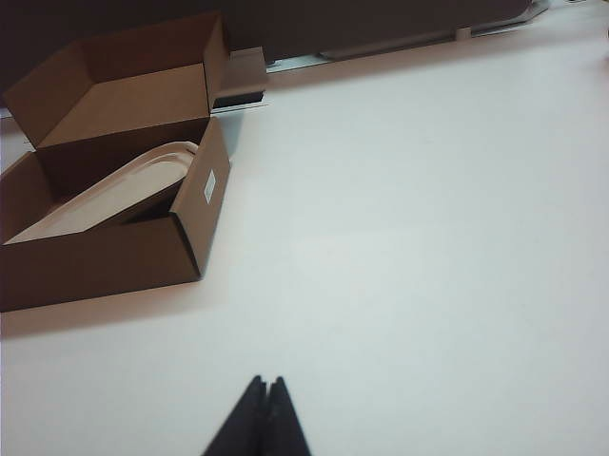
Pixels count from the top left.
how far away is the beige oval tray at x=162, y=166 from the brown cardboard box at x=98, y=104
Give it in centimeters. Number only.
17.6
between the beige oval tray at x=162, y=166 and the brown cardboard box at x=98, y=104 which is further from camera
brown cardboard box
